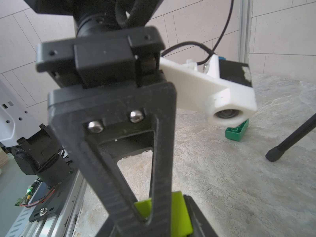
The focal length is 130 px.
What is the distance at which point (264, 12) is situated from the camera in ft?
1.652

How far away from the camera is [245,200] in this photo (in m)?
0.207

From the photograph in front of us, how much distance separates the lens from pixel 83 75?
59mm

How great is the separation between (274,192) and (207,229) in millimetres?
224

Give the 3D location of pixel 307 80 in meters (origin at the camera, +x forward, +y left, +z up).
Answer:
(0.434, -0.470, 0.110)

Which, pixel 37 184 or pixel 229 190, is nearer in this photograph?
pixel 229 190

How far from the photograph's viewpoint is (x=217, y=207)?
0.691 feet

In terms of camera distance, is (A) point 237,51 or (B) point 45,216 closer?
(B) point 45,216

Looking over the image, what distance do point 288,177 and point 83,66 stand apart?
314mm

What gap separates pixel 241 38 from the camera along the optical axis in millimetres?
592

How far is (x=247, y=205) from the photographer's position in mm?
200

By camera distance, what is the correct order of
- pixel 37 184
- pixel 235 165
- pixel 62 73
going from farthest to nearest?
pixel 37 184 > pixel 235 165 > pixel 62 73

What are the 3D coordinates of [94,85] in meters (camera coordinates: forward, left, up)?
(0.064, 0.030, 0.015)

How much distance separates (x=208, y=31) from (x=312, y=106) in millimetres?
452

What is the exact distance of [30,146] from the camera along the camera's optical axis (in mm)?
283

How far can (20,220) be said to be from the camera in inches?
10.85

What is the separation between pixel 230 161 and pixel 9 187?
59.9 cm
